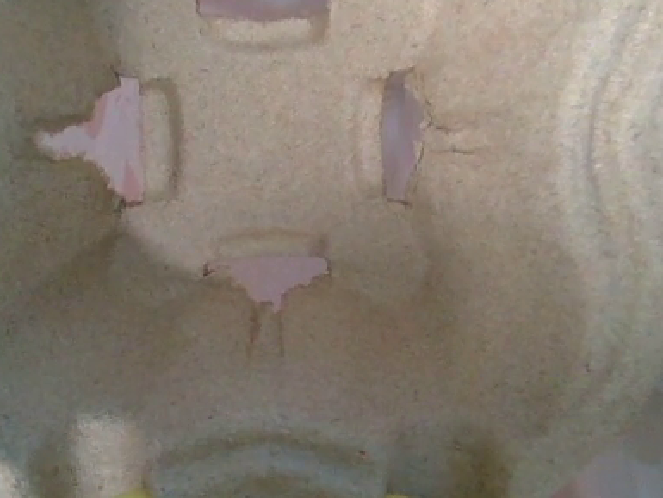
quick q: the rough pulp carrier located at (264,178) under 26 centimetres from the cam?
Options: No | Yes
Yes
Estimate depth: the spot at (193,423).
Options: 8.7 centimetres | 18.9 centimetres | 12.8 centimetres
8.7 centimetres
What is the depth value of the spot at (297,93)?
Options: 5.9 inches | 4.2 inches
4.2 inches
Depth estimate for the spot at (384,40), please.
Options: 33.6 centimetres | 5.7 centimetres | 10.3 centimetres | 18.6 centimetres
10.3 centimetres
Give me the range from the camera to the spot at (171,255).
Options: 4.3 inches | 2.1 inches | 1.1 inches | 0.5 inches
4.3 inches
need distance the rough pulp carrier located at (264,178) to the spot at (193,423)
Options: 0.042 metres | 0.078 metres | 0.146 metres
0.042 metres
